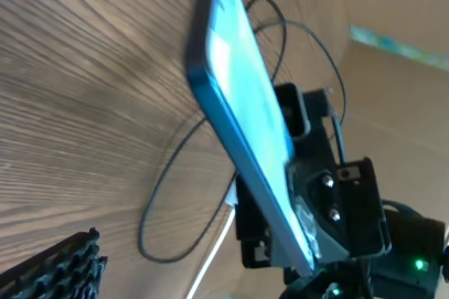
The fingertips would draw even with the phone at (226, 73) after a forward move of 0.03 meters.
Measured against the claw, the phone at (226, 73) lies left.
